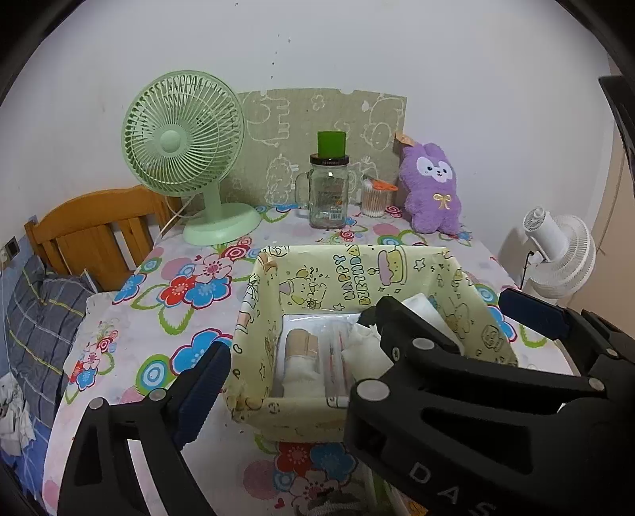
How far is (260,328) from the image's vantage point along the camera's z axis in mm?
183

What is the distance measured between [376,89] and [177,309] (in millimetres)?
574

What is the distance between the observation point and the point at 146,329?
26.4 cm

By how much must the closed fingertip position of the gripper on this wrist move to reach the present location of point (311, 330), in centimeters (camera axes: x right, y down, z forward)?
(-0.9, 2.3, 12.9)

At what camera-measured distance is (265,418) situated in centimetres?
11.0

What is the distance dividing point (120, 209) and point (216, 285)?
491 millimetres

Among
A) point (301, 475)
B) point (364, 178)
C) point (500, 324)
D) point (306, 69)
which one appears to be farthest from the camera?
point (364, 178)

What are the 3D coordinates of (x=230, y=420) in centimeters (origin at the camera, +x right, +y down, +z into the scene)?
(-8.3, 13.2, 18.7)

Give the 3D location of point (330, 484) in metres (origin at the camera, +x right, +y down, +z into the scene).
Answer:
(0.008, 0.167, 0.145)

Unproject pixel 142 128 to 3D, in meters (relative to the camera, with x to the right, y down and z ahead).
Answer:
(-0.265, -0.223, 0.240)

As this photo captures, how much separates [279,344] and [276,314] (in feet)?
0.110

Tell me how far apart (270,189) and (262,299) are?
43.2cm

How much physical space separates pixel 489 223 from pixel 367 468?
0.754m

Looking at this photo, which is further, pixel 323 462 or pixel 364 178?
pixel 364 178

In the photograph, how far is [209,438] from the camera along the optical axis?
17.0 cm

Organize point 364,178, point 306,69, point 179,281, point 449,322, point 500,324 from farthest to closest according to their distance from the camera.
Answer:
point 364,178, point 306,69, point 179,281, point 500,324, point 449,322

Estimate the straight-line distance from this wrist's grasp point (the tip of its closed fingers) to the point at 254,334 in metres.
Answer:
0.060

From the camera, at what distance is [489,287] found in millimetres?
336

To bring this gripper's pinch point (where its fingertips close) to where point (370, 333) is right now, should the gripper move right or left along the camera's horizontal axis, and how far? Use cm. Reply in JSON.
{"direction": "right", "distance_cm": 4.1}

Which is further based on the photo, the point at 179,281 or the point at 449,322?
the point at 179,281

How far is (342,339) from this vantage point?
249mm

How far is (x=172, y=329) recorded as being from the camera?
0.268 m

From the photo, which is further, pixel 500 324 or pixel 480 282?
pixel 480 282

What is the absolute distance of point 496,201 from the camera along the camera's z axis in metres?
0.572

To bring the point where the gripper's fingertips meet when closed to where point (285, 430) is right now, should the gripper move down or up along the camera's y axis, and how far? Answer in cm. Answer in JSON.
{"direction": "down", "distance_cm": 5.9}

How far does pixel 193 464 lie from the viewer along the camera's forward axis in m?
0.147

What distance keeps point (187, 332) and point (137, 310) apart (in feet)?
0.369
